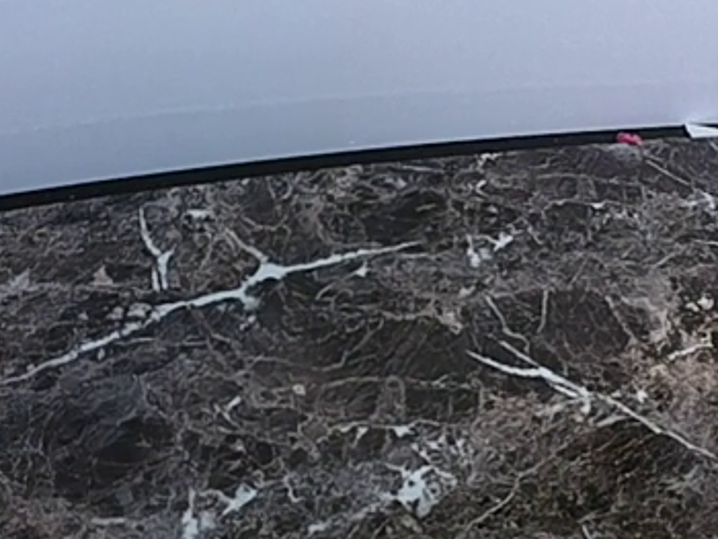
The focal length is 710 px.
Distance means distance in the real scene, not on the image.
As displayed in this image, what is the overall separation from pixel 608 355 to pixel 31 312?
1.176 ft

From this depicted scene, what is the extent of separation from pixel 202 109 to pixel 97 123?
74mm

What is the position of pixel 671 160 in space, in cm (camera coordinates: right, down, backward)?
(27.4, -9.4, -57.0)

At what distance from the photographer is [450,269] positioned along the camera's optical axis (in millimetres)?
457

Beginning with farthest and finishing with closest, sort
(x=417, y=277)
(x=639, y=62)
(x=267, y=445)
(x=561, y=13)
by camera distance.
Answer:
(x=639, y=62)
(x=561, y=13)
(x=417, y=277)
(x=267, y=445)

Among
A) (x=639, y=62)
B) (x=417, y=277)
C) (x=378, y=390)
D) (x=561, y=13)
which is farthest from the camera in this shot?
(x=639, y=62)

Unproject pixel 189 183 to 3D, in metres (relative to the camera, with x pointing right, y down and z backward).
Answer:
(-0.117, -0.060, -0.478)

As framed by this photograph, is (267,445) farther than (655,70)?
No

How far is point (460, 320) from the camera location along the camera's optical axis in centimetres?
43.1

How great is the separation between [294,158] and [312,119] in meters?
0.032

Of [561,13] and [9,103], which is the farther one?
[561,13]

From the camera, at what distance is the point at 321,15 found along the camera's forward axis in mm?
443

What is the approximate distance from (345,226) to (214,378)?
14.3 cm

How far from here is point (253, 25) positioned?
1.424ft

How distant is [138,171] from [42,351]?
16.8cm

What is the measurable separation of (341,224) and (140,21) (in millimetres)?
187

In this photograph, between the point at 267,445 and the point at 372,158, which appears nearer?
the point at 267,445

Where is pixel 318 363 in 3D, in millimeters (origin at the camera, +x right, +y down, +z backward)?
(-23, 54, -399)

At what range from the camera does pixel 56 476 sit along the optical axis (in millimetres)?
332

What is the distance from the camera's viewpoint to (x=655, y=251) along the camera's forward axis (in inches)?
19.48

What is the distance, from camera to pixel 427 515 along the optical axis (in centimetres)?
34.8

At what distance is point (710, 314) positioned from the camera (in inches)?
18.23

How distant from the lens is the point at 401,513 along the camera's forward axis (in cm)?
34.7
